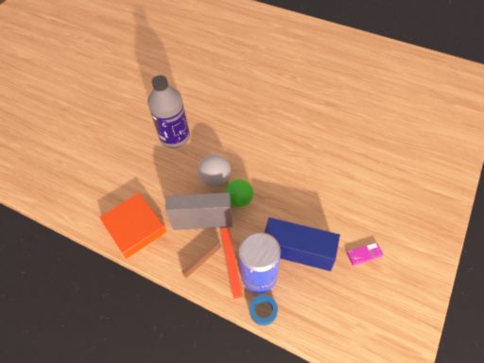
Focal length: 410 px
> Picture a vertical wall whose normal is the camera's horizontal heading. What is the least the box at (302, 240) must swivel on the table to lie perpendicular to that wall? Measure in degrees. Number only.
71
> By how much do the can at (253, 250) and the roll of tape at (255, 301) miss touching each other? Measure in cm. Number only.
0.7
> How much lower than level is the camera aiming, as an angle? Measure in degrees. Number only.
58
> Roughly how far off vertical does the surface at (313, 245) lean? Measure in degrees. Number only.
90
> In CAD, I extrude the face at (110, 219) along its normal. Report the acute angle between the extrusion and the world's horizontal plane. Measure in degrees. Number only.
90
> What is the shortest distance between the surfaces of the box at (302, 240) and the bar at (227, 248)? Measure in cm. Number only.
5.1
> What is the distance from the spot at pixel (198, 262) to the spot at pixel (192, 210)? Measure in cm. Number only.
9.6
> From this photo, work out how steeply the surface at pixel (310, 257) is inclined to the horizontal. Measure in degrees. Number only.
88
